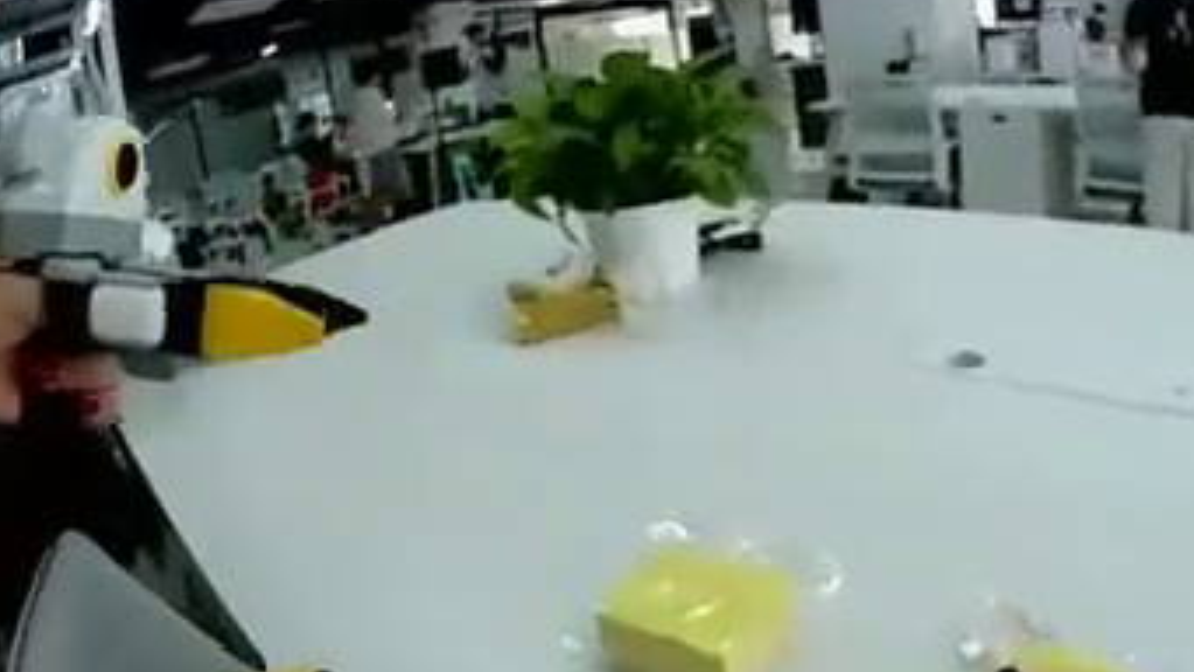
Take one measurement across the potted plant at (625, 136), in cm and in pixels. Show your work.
Actual size ≈ 25.0 cm
Endpoints: (554, 76), (701, 200)
Size in pixels = √((701 - 554)² + (200 - 76)²) = 192 px
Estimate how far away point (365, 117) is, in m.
5.60
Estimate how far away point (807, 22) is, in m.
5.33
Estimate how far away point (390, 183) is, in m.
5.76
